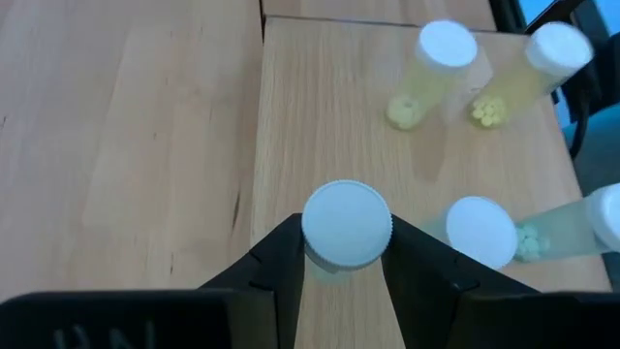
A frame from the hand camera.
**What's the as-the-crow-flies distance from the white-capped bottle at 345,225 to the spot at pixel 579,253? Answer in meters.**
Roughly 0.119 meters

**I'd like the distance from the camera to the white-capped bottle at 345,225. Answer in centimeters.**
Roughly 9.1 centimeters

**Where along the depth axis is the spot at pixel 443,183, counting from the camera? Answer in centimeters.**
Roughly 18.3 centimeters

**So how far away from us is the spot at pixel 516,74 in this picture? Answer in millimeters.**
Roughly 161 millimeters

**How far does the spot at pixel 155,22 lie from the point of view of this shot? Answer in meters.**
Roughly 0.262 meters

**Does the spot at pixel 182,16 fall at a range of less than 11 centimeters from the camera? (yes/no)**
No

